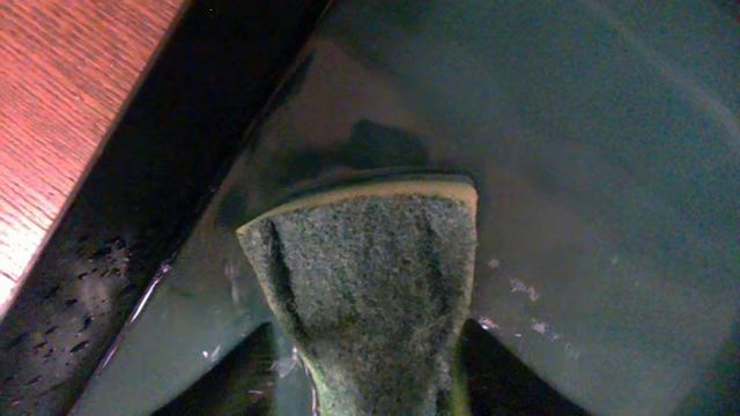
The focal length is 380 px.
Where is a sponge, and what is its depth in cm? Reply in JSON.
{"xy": [361, 250], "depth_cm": 8.3}
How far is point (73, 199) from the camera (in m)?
0.060
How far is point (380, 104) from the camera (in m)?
0.099
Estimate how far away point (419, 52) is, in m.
0.098
